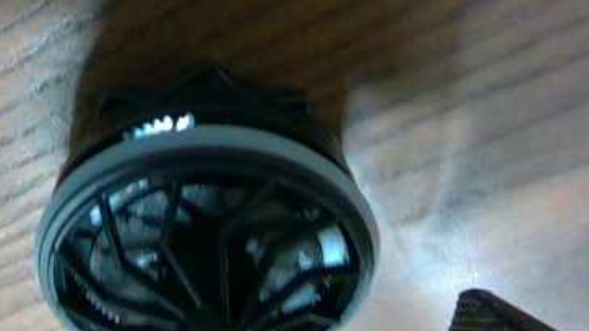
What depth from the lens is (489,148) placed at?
0.337 ft

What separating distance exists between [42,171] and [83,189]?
1.14 inches

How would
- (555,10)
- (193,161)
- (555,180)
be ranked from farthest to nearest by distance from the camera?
(555,180)
(555,10)
(193,161)

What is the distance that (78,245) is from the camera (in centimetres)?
7.2

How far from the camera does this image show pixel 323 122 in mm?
94

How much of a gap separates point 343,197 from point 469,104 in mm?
35

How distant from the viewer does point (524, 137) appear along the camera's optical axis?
0.336 feet

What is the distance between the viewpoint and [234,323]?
0.233 feet

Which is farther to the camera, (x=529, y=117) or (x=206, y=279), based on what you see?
(x=529, y=117)

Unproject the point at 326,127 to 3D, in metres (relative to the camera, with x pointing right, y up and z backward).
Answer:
(0.005, 0.007, -0.094)

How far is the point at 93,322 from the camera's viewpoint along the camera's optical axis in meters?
0.08

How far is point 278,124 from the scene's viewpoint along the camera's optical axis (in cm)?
7.4

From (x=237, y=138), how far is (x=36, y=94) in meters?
0.04

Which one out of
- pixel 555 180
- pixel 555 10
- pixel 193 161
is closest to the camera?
pixel 193 161

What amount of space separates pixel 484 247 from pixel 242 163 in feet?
0.23

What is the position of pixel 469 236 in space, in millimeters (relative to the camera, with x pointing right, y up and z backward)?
(35, -14, -116)

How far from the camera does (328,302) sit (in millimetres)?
84

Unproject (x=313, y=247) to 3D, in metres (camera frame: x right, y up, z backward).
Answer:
(0.002, -0.012, -0.077)

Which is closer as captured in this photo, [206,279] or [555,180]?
[206,279]

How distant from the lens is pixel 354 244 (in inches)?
3.11

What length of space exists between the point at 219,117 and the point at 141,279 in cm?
2.5

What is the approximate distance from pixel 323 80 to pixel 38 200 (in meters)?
0.06
